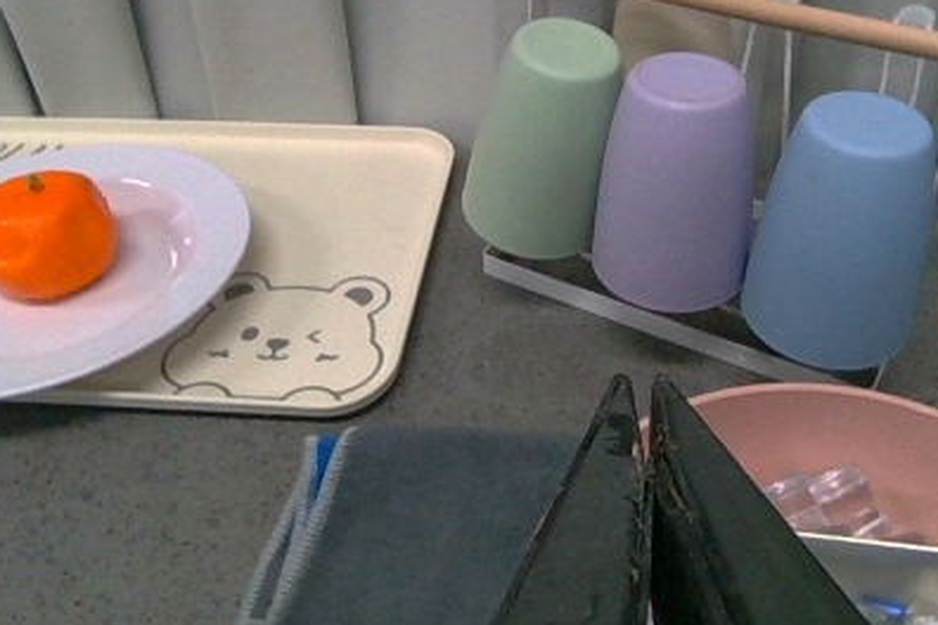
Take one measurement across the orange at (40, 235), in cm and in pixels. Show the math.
True span ≈ 7.2 cm
Edge pixels: (12, 178), (70, 294)
Apparent span = √((70 − 12)² + (294 − 178)²) = 130 px
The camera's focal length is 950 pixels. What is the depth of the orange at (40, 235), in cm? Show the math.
Depth = focal length × true span ÷ apparent span = 950 × 7.2 ÷ 130 = 52.6 cm
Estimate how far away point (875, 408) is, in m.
0.338
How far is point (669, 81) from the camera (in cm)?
41.7
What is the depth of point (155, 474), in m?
0.436
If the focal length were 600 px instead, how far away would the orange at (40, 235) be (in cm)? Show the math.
Depth = focal length × true span ÷ apparent span = 600 × 7.2 ÷ 130 = 33.2 cm
